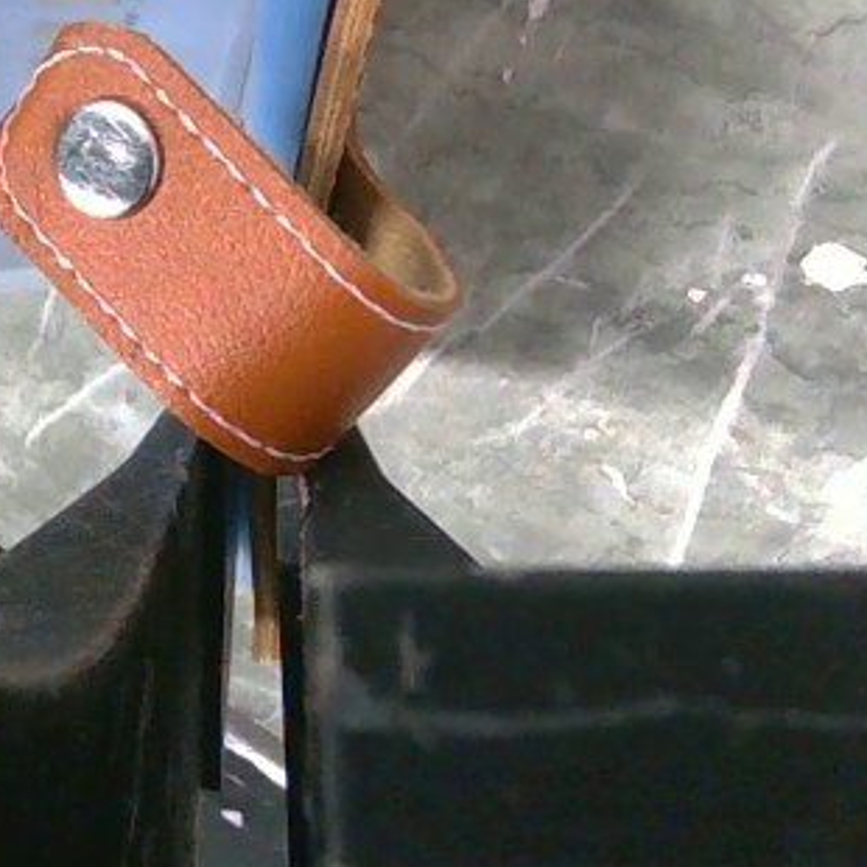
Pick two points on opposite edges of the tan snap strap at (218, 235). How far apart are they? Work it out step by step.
Actual size ≈ 3.9 cm
Edge pixels: (39, 64), (382, 393)
Apparent size = sqrt((382 - 39)^2 + (393 - 64)^2) = 475 px
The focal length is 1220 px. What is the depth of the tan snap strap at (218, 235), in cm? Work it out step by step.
Distance = focal length * actual size / apparent size = 1220 * 3.9 / 475 = 10.0 cm
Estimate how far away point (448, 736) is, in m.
0.032
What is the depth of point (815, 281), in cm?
15.8
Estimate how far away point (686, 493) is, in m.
0.177
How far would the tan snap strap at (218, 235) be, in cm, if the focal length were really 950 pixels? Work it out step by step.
Distance = focal length * actual size / apparent size = 950 * 3.9 / 475 = 7.8 cm
